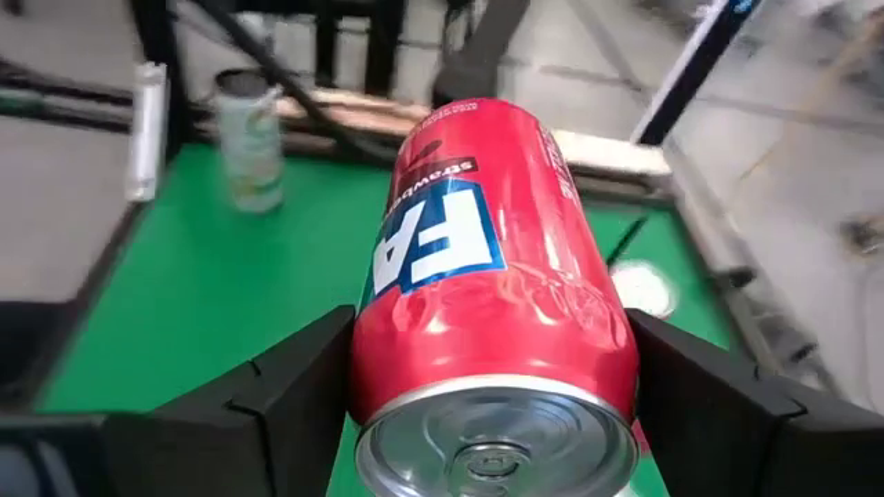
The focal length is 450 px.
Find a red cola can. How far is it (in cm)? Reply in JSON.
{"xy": [495, 356], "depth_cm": 7.5}
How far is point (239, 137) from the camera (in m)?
0.44
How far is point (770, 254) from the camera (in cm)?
229.2
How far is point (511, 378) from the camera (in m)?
0.07
